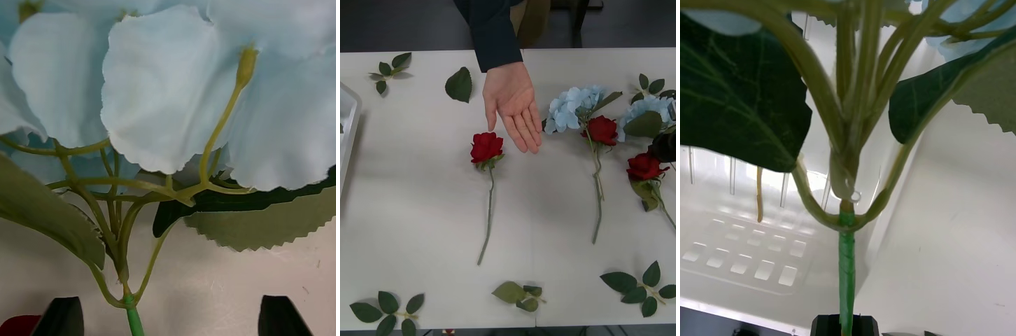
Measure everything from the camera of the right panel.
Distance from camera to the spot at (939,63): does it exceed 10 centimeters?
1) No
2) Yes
2
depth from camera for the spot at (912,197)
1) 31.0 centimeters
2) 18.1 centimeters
1
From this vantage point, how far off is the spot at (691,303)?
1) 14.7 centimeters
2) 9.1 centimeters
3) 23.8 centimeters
3
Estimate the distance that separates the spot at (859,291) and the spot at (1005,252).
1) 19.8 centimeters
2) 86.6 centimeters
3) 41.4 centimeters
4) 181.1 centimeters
1
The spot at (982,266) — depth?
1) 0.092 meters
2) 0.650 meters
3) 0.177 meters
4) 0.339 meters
4
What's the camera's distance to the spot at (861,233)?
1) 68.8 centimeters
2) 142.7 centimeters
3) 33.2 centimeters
3
